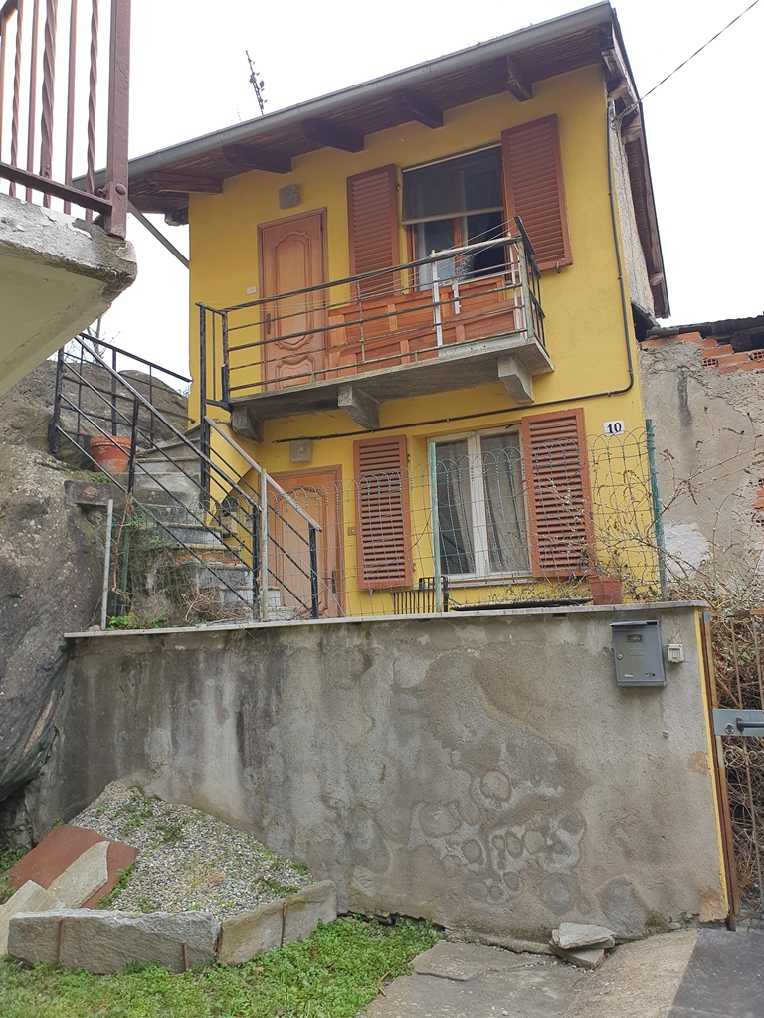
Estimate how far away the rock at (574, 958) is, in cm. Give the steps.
Opposite edges: (551, 950), (606, 956)
Actual size ≈ 28.8 cm
Apparent size = √((606 − 551)² + (956 − 950)²) = 55 px
Focal length ≈ 760 px
Depth = focal length × actual size ÷ apparent size = 760 × 28.8 ÷ 55 = 398.0 cm
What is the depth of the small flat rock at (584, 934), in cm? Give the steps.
Opposite edges: (551, 936), (616, 936)
Actual size ≈ 33.4 cm
Apparent size = 616 − 551 = 65 px
Depth = focal length × actual size ÷ apparent size = 760 × 33.4 ÷ 65 = 390.5 cm
